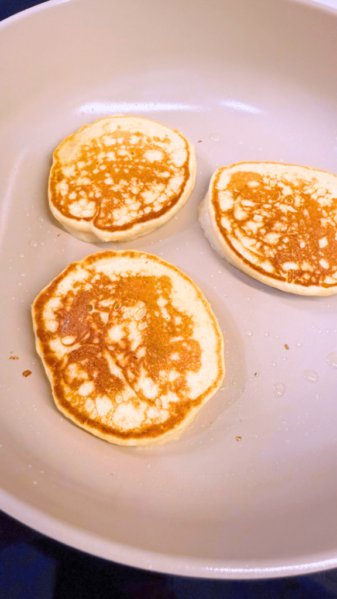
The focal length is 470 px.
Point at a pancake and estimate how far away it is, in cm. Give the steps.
Location: (129, 347)
Endpoints: (69, 265), (185, 426)
Span in the image = √((185 − 69)² + (426 − 265)²) = 198 px
True span ≈ 9.8 cm
Depth = focal length × true span ÷ span in the image = 470 × 9.8 ÷ 198 = 23.3 cm
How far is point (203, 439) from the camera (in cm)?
22.9
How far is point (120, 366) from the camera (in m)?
0.228
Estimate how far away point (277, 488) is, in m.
0.221
